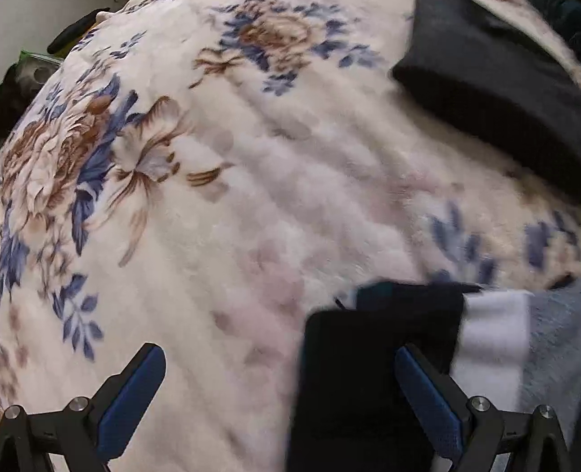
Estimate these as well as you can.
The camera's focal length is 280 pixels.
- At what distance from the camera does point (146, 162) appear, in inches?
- About 7.7 in from the camera.
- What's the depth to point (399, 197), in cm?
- Point (399, 197) sits about 17.0 cm away.
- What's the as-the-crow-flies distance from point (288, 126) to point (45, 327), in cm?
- Around 26.0 cm.
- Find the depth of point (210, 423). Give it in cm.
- Point (210, 423) sits about 12.9 cm away.
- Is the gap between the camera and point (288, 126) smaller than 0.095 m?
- No.
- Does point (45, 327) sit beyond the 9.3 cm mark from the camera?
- Yes.
